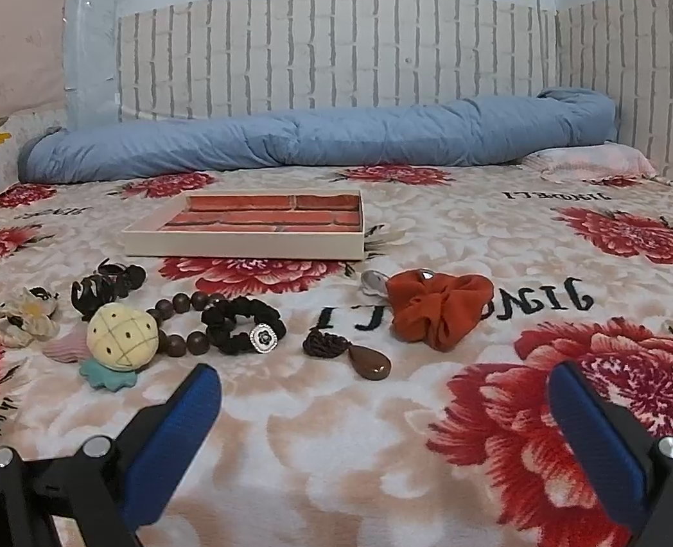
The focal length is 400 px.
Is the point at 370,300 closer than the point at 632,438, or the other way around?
the point at 632,438

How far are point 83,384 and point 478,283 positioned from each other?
0.32 metres

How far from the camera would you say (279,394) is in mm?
253

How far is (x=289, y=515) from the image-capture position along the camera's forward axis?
0.17m

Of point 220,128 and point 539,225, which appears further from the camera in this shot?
point 220,128

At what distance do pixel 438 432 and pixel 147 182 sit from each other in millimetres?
1020

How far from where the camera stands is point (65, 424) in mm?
207

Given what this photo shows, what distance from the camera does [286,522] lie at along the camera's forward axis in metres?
0.16

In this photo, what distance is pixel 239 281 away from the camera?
16.93 inches

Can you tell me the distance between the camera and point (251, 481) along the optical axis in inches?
7.29

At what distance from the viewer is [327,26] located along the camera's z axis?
1.27 meters

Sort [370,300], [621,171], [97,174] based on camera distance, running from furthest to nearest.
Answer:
1. [97,174]
2. [621,171]
3. [370,300]

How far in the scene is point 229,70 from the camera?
4.373ft

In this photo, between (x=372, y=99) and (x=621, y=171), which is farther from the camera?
(x=372, y=99)

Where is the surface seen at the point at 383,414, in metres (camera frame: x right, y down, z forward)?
(0.027, 0.088, 0.235)

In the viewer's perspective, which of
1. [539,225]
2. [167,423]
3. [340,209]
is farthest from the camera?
[340,209]

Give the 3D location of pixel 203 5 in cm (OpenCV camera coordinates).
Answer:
(-55.2, -101.4, 121.4)

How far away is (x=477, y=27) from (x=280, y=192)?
1.18 metres

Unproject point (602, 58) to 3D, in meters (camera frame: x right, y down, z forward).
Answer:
(0.915, -0.751, 1.004)

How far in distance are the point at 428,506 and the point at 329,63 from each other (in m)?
1.47

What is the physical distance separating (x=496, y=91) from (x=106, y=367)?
62.68 inches

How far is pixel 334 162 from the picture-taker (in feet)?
3.46

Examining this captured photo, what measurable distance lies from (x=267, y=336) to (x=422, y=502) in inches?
7.23
